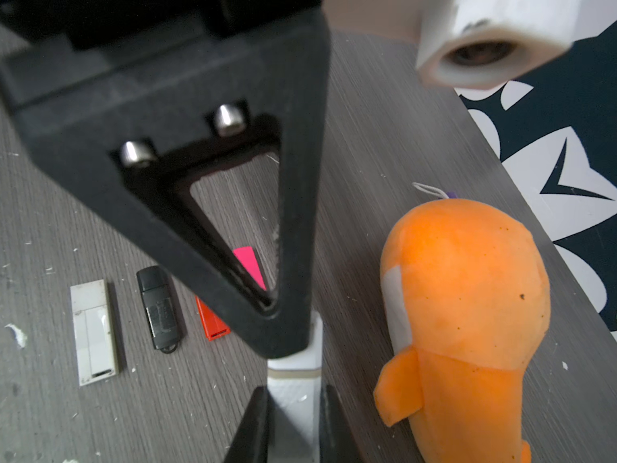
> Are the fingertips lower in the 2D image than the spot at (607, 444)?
No.
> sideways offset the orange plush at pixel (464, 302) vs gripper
Maybe 9.8 centimeters to the right.
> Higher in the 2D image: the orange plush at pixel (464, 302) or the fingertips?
The orange plush at pixel (464, 302) is higher in the 2D image.
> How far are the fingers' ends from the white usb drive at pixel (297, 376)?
1.2 centimeters.
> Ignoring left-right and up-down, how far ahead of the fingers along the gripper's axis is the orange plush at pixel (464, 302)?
6.8 centimeters from the fingertips.
